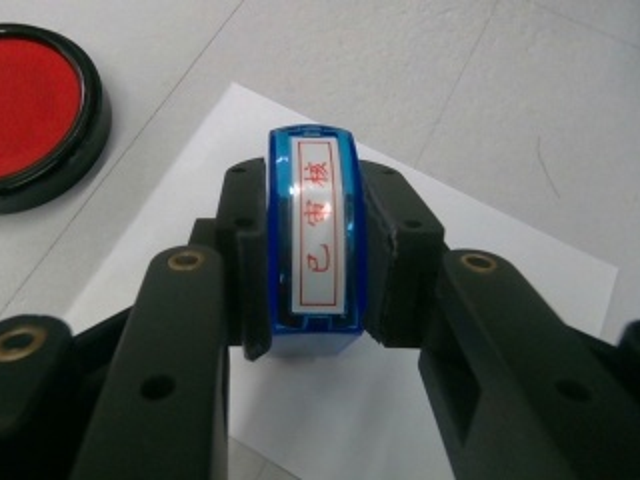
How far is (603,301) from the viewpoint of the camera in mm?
149

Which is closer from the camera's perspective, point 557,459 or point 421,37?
point 557,459

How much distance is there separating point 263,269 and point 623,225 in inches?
5.41

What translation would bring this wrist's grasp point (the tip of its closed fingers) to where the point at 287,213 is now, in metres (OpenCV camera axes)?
(-0.002, -0.002, -0.009)

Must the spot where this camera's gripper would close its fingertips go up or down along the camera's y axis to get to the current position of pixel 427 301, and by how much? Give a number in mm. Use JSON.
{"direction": "down", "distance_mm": 17}

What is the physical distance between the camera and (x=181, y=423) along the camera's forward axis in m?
0.05

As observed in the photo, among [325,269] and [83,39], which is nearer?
[325,269]

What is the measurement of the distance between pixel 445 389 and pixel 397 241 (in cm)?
2.8

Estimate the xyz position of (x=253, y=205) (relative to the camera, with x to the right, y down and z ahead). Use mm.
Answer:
(-15, -8, 92)

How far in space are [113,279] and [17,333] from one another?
7.6 cm

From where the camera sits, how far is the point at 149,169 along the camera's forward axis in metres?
0.14

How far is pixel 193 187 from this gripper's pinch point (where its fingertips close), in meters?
0.05

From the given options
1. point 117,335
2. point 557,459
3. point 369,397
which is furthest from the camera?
point 369,397

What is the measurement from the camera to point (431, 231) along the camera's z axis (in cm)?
8.6

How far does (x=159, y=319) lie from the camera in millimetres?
62

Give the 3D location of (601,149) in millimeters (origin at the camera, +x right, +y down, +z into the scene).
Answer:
(103, -34, 169)

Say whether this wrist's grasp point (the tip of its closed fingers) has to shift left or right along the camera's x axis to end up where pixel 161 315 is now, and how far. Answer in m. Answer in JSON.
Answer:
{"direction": "left", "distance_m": 0.018}

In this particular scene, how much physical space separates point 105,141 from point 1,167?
0.03 metres

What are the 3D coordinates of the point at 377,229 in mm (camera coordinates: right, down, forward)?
(12, -2, 94)

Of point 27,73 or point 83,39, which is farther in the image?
point 83,39

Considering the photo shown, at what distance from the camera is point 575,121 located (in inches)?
6.78

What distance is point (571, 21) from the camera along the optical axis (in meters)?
0.19

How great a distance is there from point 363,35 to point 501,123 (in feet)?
0.21

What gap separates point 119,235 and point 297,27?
0.11m

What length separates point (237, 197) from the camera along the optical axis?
0.10 m

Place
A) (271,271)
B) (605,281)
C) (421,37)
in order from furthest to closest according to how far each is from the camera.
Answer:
(421,37) → (605,281) → (271,271)

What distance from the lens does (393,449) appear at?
12.6 cm
